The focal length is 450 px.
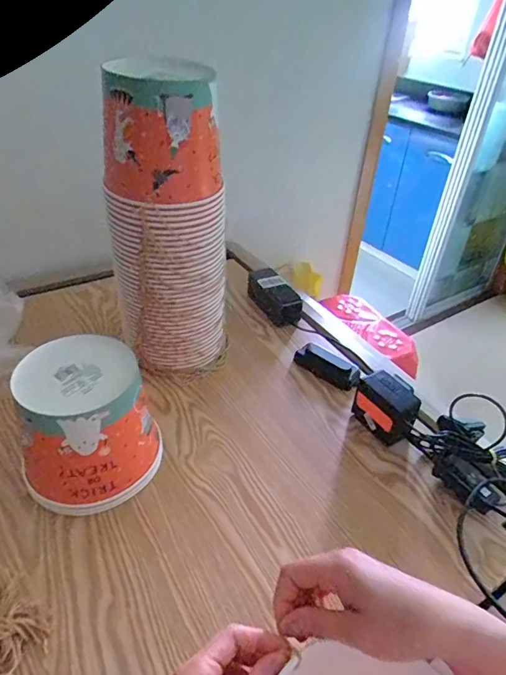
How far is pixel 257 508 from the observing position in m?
0.54

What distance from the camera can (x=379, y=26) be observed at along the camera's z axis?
1.22 meters

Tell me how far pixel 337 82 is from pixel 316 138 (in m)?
0.20

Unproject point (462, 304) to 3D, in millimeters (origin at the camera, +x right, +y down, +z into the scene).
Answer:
(1092, -170, 2369)

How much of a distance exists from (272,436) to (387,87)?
1.12 meters

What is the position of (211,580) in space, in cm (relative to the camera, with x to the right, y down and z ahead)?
(-4.3, 25.5, 47.6)

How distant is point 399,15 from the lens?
122.7 centimetres

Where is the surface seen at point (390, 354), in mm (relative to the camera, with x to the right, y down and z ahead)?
(334, 42, 1102)

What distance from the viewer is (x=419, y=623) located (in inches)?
11.96

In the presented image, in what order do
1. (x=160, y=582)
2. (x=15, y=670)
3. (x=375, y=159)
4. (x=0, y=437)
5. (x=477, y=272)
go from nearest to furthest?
1. (x=15, y=670)
2. (x=160, y=582)
3. (x=0, y=437)
4. (x=375, y=159)
5. (x=477, y=272)

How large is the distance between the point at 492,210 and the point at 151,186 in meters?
2.20

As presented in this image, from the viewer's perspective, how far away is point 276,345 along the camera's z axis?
0.79m

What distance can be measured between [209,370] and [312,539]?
31.0 cm

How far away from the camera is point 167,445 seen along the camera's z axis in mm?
607

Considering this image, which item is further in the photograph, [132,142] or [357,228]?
[357,228]

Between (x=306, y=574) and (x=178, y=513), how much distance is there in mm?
250

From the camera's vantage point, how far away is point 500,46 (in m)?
1.81

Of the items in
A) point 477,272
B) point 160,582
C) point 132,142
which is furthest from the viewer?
point 477,272

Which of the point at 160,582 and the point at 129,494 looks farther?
the point at 129,494

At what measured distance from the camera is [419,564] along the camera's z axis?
1.663ft

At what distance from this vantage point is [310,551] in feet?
1.66

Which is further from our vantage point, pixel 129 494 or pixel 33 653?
pixel 129 494

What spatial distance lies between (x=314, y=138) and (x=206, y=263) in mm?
1074
